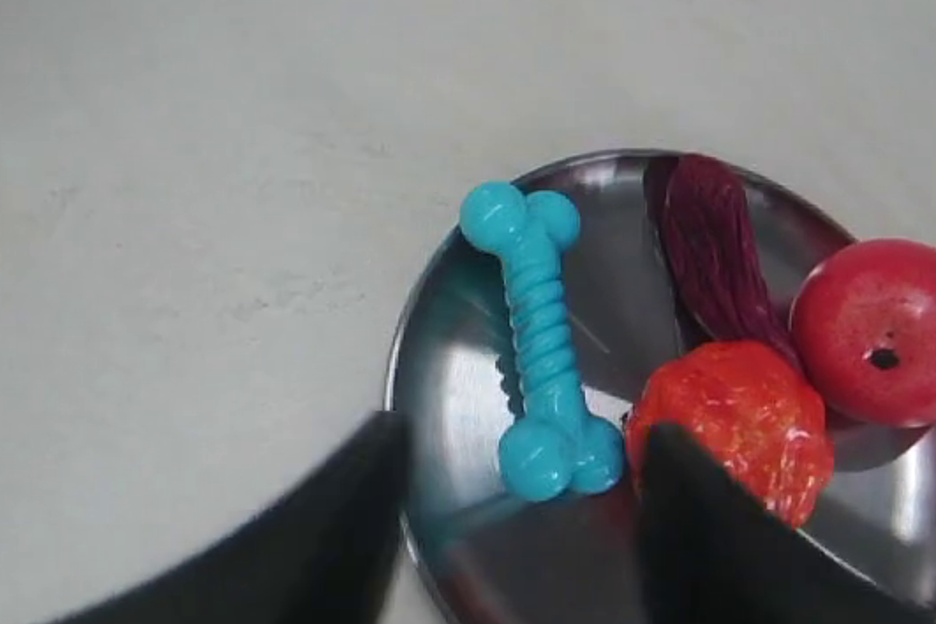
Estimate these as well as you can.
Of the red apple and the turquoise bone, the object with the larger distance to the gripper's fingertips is the red apple.
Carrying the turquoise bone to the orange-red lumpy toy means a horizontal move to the right in the frame.
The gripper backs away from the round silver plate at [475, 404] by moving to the right.
